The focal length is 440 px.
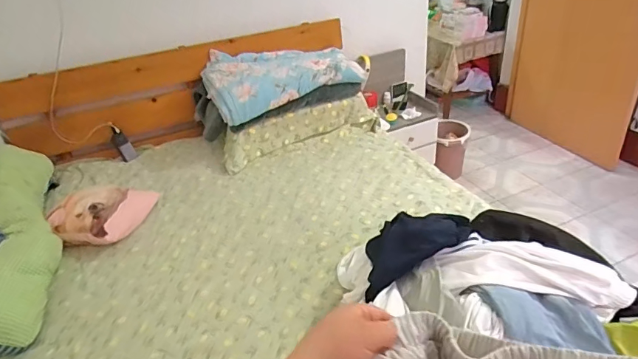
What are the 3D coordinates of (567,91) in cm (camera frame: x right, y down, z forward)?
(131.5, -46.7, 230.6)

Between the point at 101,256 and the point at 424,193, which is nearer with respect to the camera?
the point at 101,256

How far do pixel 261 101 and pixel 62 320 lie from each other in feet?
3.005

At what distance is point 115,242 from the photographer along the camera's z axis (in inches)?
50.81

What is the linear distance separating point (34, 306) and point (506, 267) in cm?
106.0

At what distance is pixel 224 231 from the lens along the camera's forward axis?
1.345m

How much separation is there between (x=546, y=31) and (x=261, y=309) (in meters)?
2.099

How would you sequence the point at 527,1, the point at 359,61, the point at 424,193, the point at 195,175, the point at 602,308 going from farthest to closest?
1. the point at 527,1
2. the point at 359,61
3. the point at 195,175
4. the point at 424,193
5. the point at 602,308

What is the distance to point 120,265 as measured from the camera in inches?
48.40

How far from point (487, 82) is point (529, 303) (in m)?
2.206

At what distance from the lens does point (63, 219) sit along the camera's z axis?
1.289 metres

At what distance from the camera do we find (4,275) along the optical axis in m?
1.006

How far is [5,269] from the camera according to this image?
39.92 inches

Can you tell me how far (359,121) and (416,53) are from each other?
2.199ft

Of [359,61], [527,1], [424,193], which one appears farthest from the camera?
[527,1]

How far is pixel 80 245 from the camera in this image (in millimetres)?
1278

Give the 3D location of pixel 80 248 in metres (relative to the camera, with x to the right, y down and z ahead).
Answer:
(-0.699, 0.203, 1.279)

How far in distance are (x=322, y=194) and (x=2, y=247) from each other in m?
0.881

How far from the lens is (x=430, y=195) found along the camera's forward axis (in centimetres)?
141.5

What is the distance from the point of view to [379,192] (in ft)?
4.737

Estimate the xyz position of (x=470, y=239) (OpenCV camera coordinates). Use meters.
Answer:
(0.322, 0.128, 0.926)

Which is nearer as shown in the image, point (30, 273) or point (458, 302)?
point (458, 302)

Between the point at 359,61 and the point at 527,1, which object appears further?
the point at 527,1
